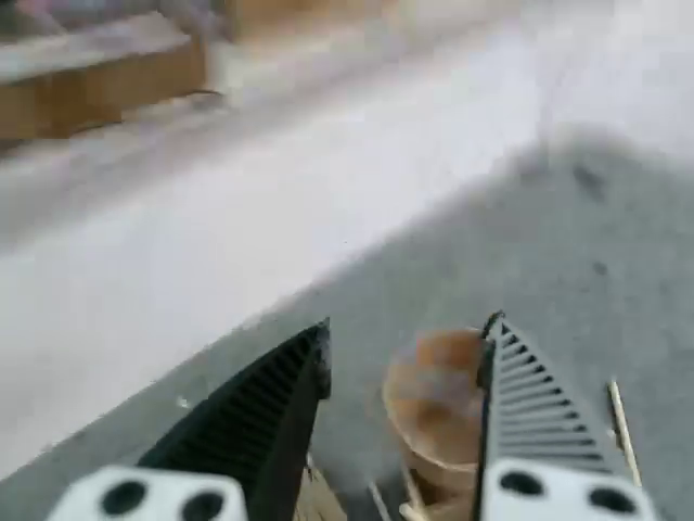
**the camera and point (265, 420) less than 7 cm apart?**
no

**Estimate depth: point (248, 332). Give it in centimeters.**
53.6 cm

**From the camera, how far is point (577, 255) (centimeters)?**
53.9 cm

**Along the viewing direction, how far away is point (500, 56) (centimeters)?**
56.4 cm

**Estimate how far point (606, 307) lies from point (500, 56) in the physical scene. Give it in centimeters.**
30.2 cm

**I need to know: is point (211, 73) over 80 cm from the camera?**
no

